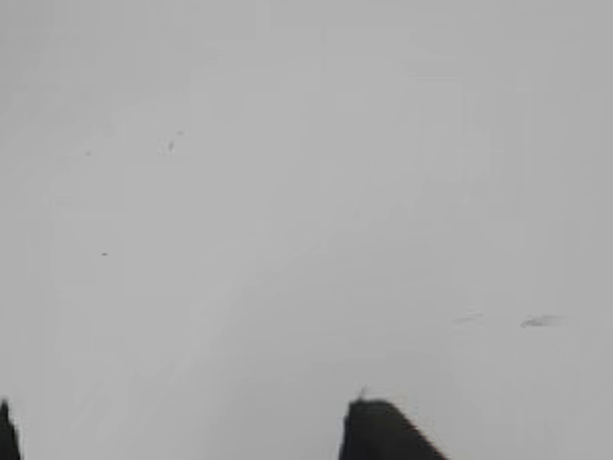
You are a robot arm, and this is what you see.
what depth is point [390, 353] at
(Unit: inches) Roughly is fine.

15 inches

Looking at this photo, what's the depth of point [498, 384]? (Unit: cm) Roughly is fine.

38 centimeters

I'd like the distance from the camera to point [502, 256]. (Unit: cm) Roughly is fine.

41 centimeters

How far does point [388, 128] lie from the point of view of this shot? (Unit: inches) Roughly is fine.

18 inches

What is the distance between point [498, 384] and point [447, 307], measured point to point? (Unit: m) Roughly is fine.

0.04 meters

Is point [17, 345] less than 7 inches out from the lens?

No

